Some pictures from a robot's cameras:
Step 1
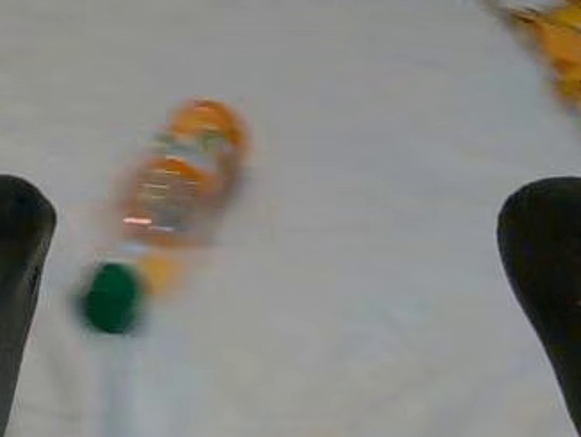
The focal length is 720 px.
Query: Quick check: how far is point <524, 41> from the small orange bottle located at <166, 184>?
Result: 19.2 inches
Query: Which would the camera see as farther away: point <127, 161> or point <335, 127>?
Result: point <335, 127>
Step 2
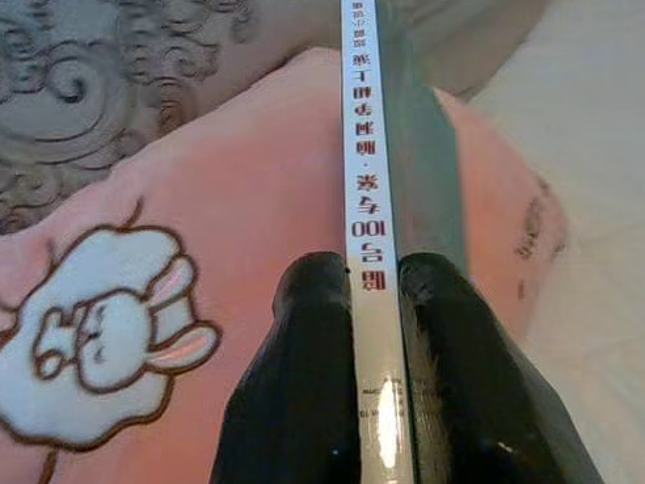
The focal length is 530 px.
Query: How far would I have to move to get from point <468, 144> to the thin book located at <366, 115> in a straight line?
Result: 9.1 inches
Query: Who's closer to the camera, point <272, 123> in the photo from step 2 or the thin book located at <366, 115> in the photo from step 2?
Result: the thin book located at <366, 115> in the photo from step 2
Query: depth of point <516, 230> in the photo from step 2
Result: 12.5 inches
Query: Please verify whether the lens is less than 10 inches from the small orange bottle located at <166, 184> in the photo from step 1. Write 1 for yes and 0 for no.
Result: 0
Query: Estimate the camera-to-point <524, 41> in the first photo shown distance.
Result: 29.7 inches
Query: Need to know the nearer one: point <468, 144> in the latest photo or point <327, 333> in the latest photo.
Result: point <327, 333> in the latest photo
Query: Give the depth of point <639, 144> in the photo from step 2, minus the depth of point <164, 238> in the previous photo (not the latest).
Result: 6.0 inches
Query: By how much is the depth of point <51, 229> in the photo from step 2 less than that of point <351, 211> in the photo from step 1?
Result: 9.6 inches
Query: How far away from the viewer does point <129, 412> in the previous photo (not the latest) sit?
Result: 12.3 inches
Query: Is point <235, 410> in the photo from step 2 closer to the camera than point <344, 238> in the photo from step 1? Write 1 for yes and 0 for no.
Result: 1
